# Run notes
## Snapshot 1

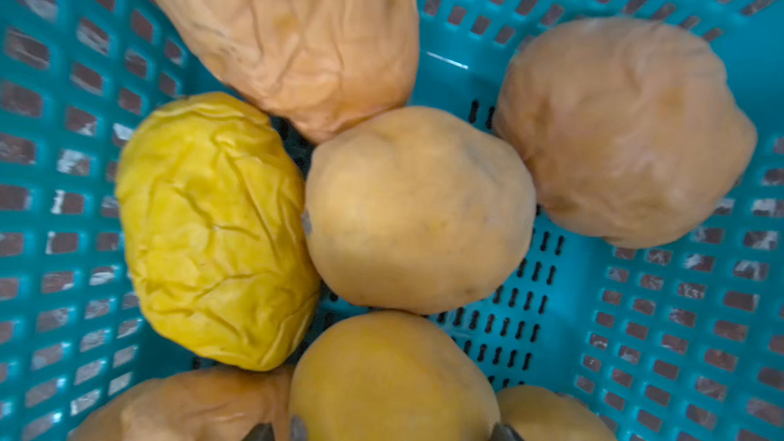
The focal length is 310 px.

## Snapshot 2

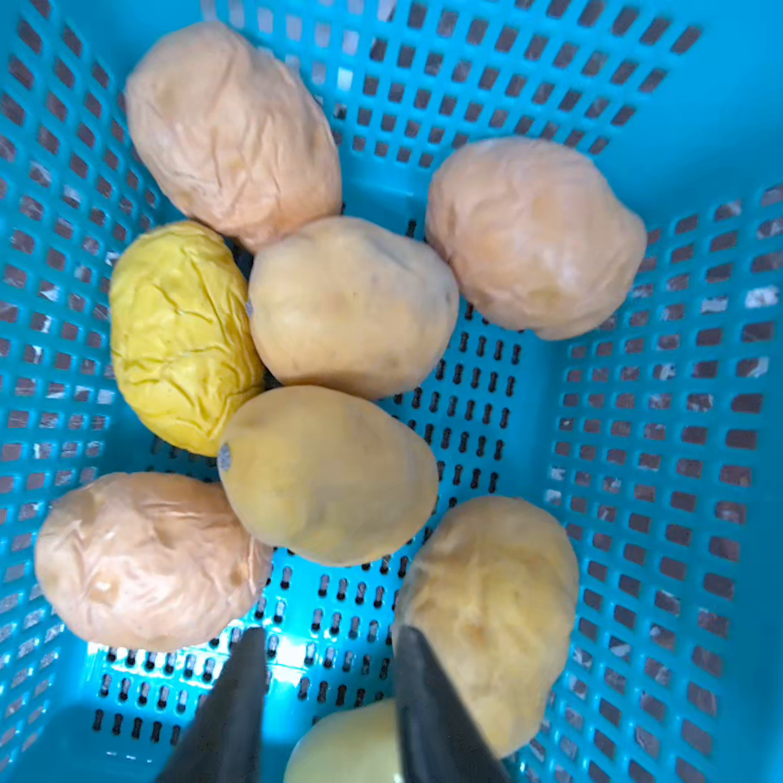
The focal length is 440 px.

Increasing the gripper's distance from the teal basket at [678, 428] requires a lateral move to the left.
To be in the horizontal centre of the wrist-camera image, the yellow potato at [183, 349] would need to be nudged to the right.
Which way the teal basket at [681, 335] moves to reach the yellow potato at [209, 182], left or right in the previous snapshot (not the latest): left.
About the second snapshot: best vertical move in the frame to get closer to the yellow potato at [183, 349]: up
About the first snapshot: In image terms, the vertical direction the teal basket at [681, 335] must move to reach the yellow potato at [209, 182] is up.
